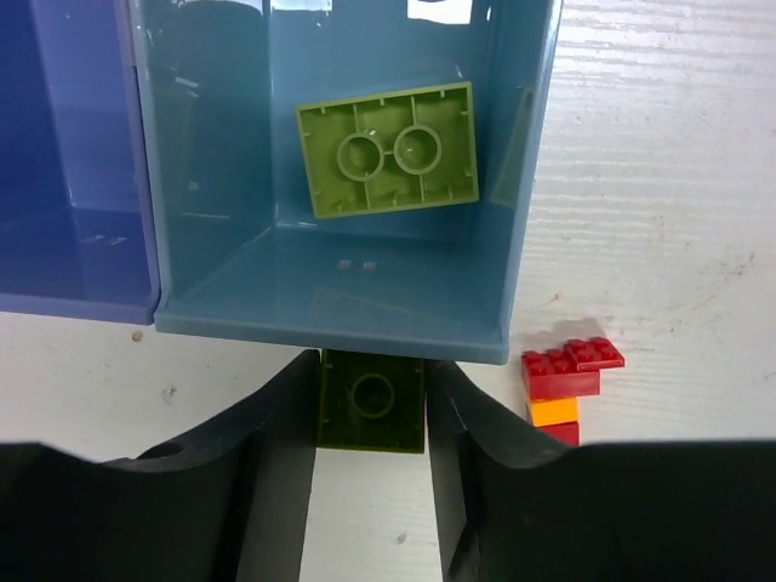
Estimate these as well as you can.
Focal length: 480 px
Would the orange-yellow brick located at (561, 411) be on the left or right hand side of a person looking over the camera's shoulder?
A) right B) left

A)

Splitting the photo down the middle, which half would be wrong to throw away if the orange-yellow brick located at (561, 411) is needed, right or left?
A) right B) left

A)

